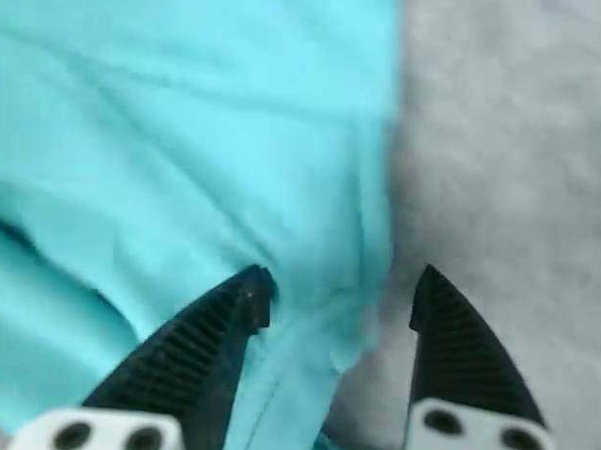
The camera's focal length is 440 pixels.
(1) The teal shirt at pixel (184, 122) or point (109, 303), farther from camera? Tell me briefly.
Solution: Point (109, 303).
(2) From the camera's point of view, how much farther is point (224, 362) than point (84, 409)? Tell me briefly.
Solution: By about 2.1 centimetres.
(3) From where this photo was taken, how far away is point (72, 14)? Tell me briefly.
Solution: Around 9.6 centimetres.
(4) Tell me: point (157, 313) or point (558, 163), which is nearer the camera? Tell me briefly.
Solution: It looks like point (558, 163) is nearer.
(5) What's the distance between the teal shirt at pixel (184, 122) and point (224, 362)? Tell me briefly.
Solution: That's roughly 5.7 centimetres.
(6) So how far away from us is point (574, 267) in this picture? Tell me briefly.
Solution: Maybe 11.9 centimetres.
